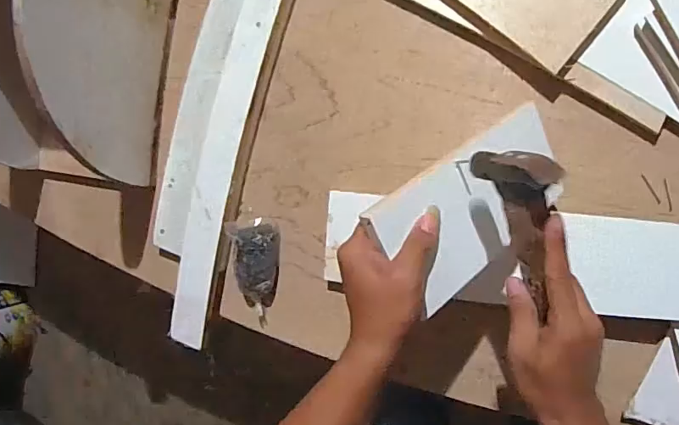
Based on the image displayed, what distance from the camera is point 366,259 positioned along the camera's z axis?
43.1 cm

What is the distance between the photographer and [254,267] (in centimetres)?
66.9

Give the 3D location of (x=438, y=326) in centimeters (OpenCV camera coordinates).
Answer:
(13.4, 16.0, 70.5)

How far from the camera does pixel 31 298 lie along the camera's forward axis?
1870 mm

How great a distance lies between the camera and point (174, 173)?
0.71 m

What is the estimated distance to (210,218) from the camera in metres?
0.67

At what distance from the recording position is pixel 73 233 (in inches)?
31.60

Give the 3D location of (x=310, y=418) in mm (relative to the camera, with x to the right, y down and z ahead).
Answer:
(-28, 165, 398)

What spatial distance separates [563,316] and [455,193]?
15.3cm

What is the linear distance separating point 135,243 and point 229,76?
303 mm

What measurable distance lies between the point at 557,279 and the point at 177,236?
0.52 m

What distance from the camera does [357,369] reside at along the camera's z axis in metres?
0.41

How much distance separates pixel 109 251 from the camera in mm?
780

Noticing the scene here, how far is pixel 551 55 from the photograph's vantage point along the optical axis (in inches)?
20.92

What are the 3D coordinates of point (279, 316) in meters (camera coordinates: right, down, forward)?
(-0.084, 0.140, 0.698)

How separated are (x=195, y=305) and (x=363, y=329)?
34.7 cm
